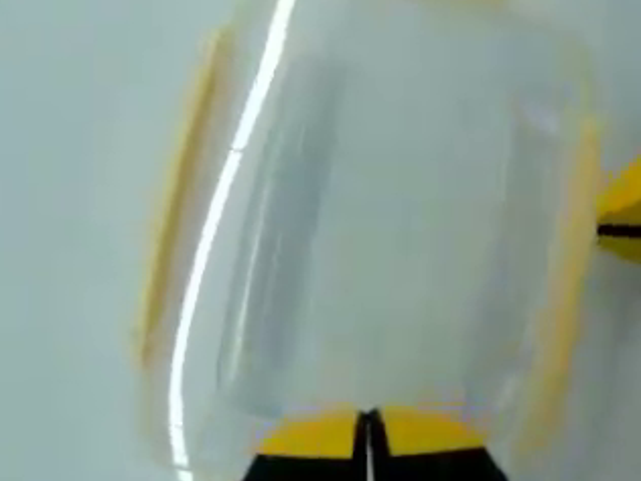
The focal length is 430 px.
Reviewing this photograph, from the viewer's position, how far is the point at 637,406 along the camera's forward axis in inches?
7.21

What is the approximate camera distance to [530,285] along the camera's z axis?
0.19m

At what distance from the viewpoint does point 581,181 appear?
0.19 meters

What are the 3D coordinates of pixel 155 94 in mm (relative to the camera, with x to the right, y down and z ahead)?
(-95, -80, 219)

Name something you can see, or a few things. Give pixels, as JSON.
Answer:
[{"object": "transparent lid", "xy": [396, 234]}]

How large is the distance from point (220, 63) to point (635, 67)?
24.7cm

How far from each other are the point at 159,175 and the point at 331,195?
9.3 centimetres

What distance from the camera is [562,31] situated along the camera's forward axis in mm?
197

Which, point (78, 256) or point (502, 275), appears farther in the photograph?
point (78, 256)

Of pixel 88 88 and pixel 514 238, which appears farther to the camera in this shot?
pixel 88 88

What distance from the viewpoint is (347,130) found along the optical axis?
8.12 inches

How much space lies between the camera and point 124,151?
0.717 feet

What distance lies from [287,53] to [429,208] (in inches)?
4.32

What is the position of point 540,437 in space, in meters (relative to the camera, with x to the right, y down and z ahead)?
(0.114, 0.108, 0.189)

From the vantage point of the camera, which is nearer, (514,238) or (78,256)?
(514,238)

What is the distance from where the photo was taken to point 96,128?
22.2cm

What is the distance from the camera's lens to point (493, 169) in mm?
198
